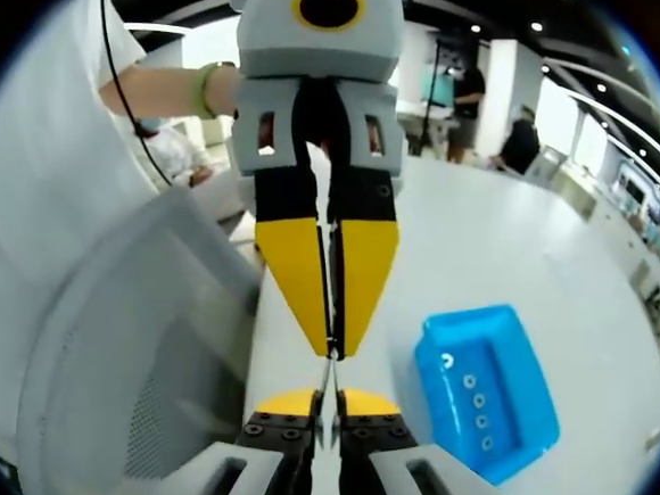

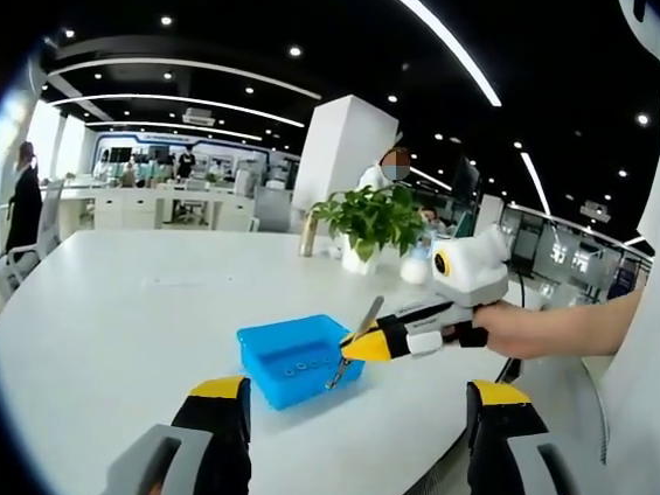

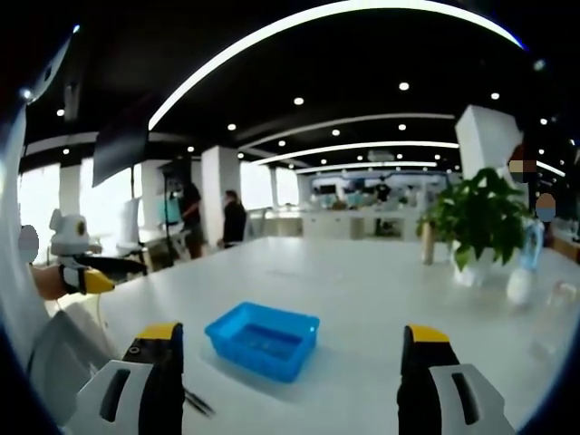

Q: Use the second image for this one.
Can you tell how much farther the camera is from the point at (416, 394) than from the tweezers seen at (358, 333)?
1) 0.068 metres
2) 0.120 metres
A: 1
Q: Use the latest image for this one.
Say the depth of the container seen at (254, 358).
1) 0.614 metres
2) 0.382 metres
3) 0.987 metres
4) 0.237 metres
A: 4
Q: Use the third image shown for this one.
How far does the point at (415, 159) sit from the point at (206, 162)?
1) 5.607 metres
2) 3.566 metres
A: 1
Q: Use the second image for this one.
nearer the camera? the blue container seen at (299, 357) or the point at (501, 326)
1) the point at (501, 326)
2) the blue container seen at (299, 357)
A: 1
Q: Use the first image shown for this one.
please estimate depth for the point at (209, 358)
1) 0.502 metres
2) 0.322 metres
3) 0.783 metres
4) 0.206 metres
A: 4
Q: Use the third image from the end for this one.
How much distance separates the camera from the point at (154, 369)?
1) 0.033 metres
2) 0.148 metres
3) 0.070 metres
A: 2
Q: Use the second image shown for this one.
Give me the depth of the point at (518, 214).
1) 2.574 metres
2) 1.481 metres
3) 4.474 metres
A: 3
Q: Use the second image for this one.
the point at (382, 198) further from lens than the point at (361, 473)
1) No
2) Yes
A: 2
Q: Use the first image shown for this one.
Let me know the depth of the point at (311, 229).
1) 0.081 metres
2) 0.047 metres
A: 1
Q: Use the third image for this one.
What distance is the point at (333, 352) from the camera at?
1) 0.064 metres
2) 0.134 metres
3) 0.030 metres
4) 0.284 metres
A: 4
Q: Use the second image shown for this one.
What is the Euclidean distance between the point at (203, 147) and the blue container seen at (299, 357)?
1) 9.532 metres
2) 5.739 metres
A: 2
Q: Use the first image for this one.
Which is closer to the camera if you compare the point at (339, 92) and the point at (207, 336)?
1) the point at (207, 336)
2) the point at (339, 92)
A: 2
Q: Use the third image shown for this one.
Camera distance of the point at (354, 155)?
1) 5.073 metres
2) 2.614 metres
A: 1
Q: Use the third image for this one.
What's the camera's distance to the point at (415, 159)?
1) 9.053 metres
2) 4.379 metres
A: 2
